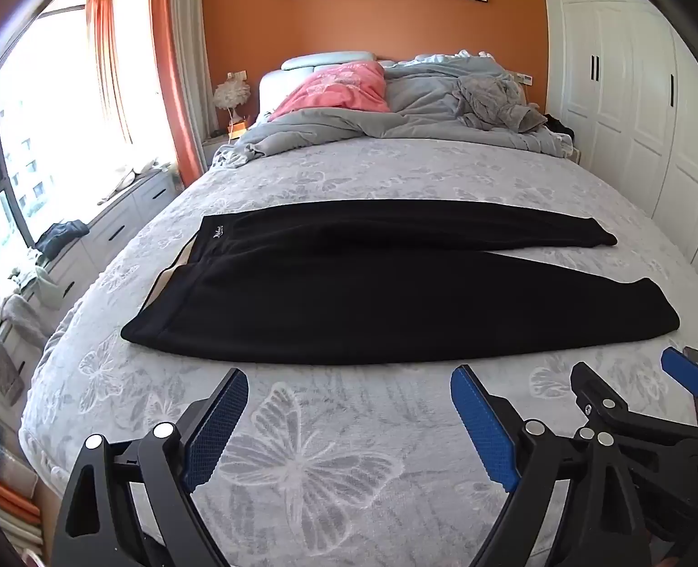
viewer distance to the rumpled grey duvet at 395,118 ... 108.7 cm
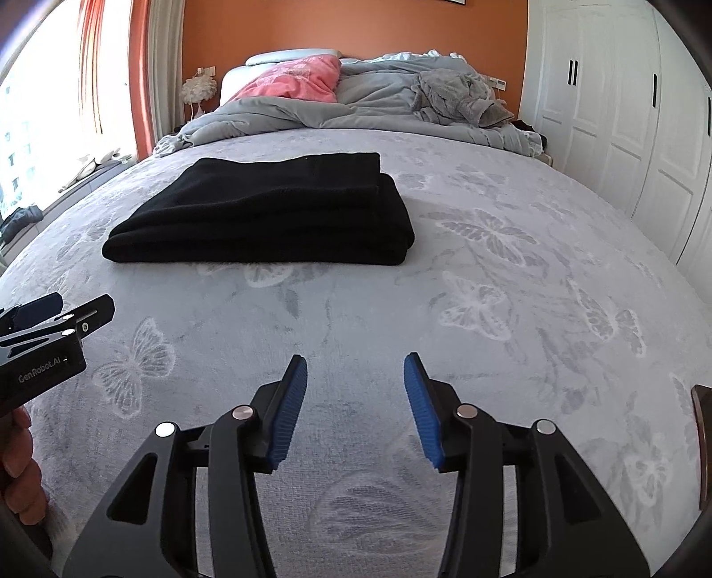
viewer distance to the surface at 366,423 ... 12.8 cm
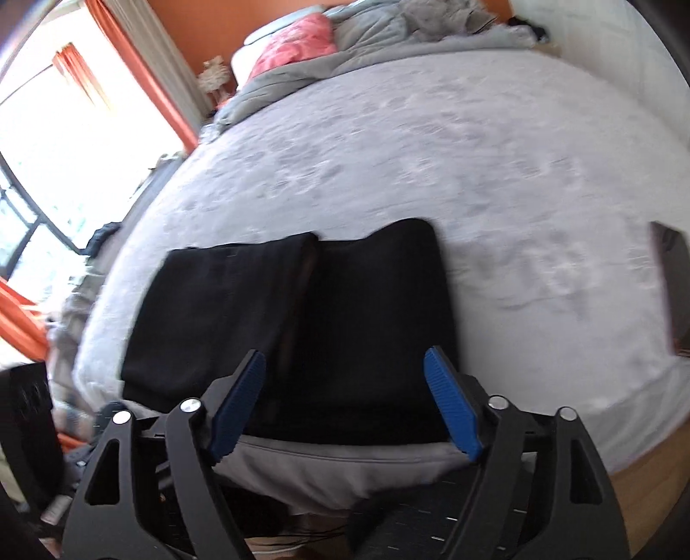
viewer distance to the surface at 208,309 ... 22.5 cm
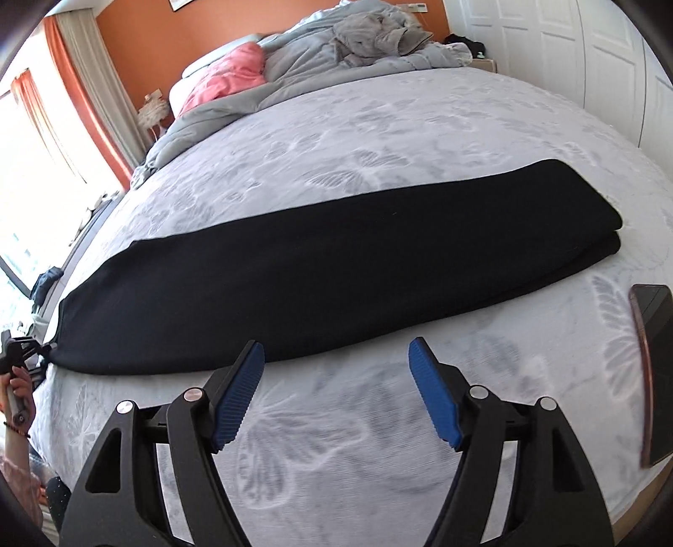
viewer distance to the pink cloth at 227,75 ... 91.2 cm
